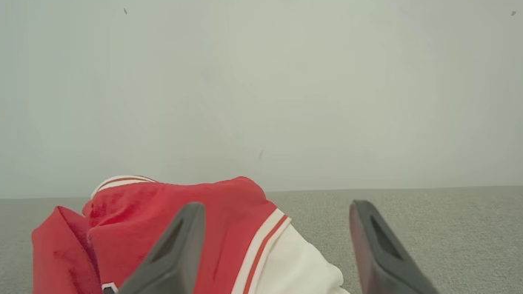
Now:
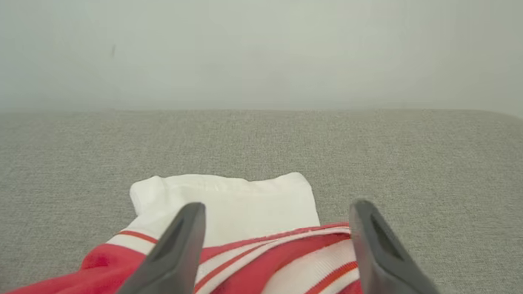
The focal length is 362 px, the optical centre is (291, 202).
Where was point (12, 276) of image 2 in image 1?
hidden
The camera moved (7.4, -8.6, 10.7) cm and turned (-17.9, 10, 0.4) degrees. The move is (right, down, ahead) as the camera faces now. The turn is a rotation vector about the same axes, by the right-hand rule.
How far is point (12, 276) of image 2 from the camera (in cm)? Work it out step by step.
In image 1: hidden, so can't triangulate
Depth ≈ 21.1 cm
